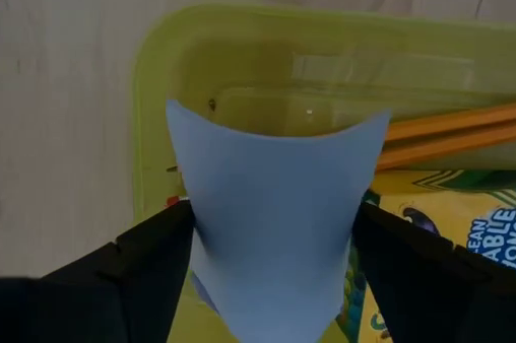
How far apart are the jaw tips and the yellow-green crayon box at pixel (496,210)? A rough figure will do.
~4 inches
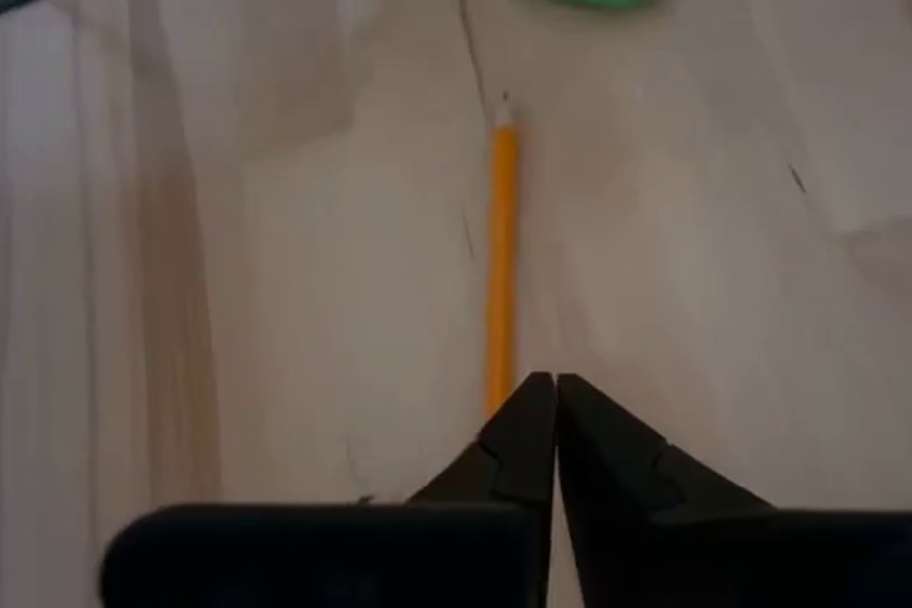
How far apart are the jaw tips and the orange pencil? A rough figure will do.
~4 inches
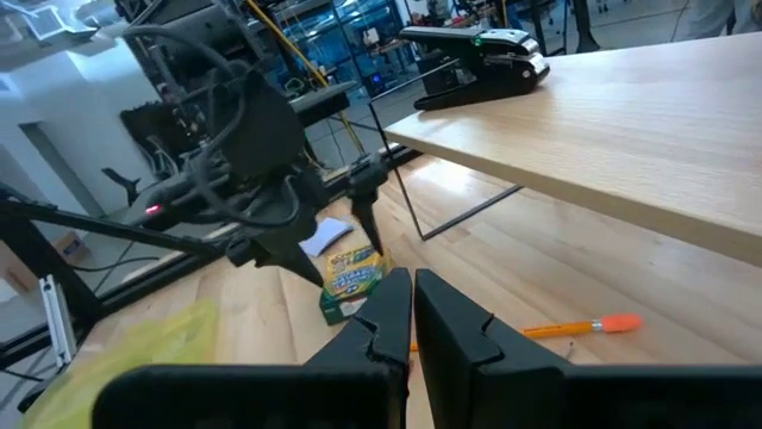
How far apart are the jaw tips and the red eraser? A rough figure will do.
~9 inches
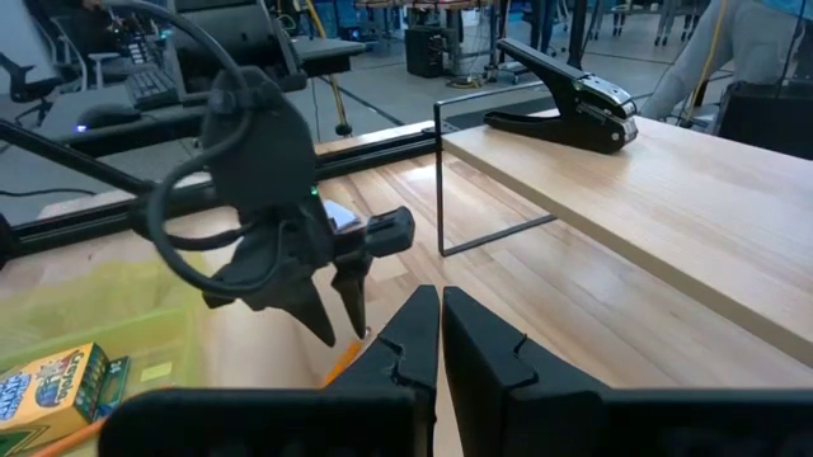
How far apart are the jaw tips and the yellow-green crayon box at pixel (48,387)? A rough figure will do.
~15 inches
